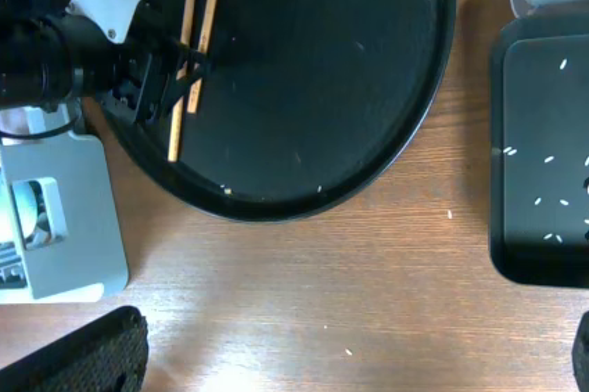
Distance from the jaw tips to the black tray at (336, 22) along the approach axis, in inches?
12.9
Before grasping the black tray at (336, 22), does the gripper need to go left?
Yes.
